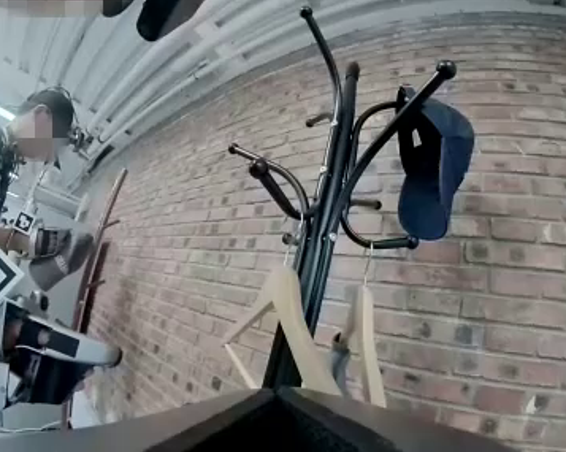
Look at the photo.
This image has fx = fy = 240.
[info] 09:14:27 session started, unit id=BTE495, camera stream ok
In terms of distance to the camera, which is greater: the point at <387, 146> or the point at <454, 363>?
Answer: The point at <387, 146>.
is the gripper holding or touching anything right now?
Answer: nothing can be seen in its grip, just a dark shape along the bottom edge of the view.
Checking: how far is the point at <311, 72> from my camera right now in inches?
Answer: 40.1 inches.
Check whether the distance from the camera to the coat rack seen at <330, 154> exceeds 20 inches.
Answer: No.
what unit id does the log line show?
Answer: the unit id in the log is BTE495.
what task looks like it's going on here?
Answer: it looks like something to do with hanging up or taking down items on a rack, though the exact step isn't clear.
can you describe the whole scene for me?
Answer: a black coat rack stands in front of a brick wall, with a dark blue cap and wooden hangers hanging from its hooks. on the left there's a person with a blurred face, near a grey cap and some gear with black and white square markers. the ceiling above looks white and ridged, with pipes running along it.
